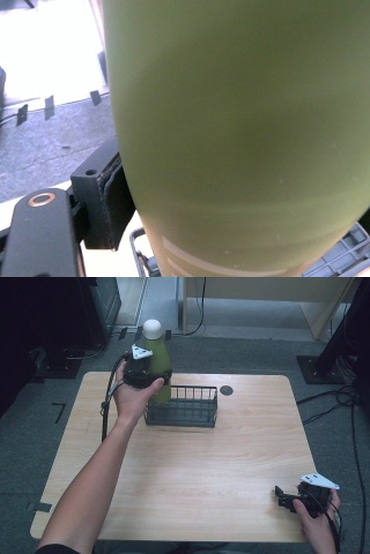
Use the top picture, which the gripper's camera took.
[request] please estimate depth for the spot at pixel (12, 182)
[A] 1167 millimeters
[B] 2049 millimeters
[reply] [A]
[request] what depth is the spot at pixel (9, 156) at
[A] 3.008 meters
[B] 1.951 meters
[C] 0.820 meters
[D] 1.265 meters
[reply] [D]
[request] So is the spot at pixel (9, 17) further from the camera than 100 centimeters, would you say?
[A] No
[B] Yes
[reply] [B]
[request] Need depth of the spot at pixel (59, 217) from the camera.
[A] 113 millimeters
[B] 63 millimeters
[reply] [B]
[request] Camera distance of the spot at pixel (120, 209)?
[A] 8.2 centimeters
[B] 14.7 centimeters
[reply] [A]
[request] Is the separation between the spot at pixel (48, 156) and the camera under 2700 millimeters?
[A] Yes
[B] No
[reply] [A]
